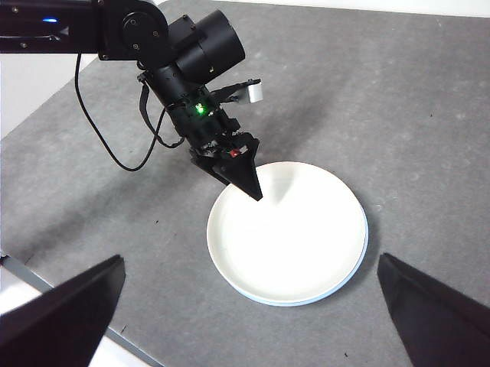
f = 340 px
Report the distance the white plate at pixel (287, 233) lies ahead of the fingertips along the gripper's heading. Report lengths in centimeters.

approximately 30.7 centimeters

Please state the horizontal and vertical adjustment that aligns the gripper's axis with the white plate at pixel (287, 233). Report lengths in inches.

right by 1.9 inches, down by 6.4 inches

